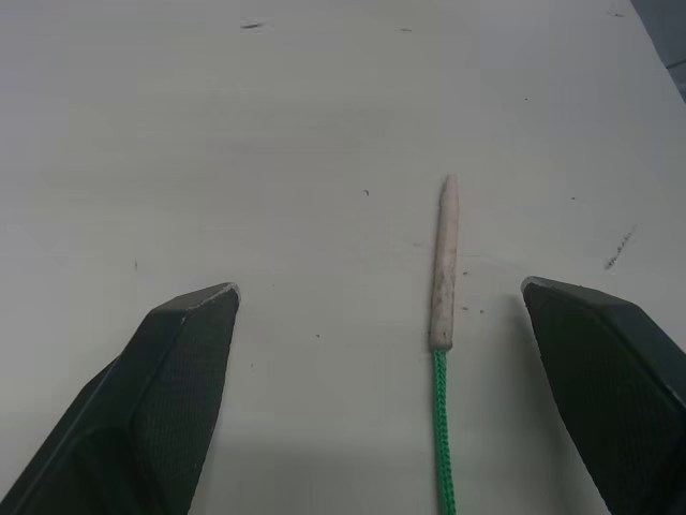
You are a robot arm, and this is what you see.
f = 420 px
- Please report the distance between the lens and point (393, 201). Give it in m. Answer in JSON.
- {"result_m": 0.118}
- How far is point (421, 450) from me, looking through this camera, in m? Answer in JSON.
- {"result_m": 0.088}
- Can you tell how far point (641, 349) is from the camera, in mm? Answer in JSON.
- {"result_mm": 63}
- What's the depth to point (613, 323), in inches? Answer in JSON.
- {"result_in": 2.7}
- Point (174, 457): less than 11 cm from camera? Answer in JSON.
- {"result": true}
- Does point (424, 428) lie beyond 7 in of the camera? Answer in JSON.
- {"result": false}
